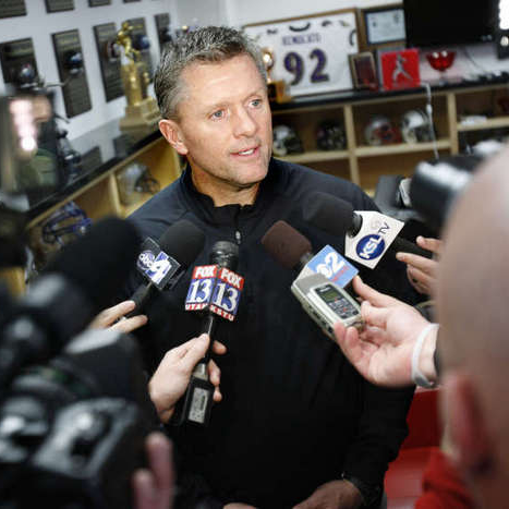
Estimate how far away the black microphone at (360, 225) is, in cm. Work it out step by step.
Edges: (303, 209), (432, 261)
True span across the line of sight ≈ 31.0 cm
Span in the image = √((432 - 303)² + (261 - 209)²) = 139 px
Focal length ≈ 650 px
Depth = focal length × true span / span in the image = 650 × 31.0 / 139 = 145.0 cm
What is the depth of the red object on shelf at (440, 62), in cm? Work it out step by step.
Edges: (425, 57), (455, 57)
True span across the line of sight ≈ 22.2 cm
Span in the image = 455 - 425 = 30 px
Depth = focal length × true span / span in the image = 650 × 22.2 / 30 = 481.0 cm
